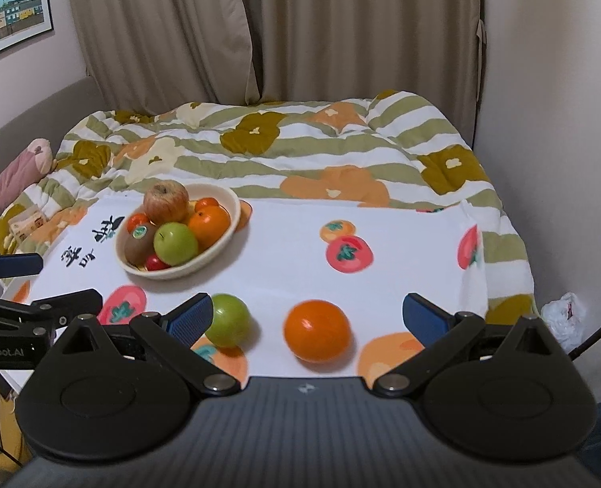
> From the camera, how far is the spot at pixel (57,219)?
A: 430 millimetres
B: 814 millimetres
B: 814 millimetres
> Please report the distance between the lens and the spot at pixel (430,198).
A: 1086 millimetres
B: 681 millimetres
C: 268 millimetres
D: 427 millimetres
B: 681 millimetres
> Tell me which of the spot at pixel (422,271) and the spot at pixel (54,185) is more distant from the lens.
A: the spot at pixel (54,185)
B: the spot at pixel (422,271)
A: the spot at pixel (54,185)
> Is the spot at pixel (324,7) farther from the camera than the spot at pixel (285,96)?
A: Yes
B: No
B: No
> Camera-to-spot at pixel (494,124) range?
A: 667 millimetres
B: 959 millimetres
B: 959 millimetres
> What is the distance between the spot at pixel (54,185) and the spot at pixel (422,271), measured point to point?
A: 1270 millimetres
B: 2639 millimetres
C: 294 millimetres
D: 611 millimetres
A: 1270 millimetres
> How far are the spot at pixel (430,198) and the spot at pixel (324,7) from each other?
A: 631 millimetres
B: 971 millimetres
B: 971 millimetres
